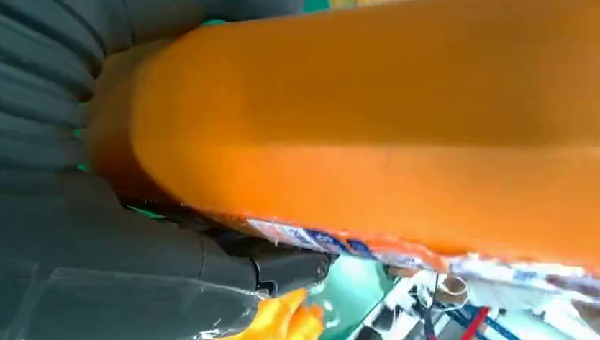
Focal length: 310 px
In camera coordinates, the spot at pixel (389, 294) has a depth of 70.8 centimeters.
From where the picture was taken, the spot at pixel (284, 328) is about 32.2 centimeters away.
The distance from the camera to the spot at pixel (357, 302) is 60.7 centimeters.
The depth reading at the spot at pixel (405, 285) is 72.2 centimeters.
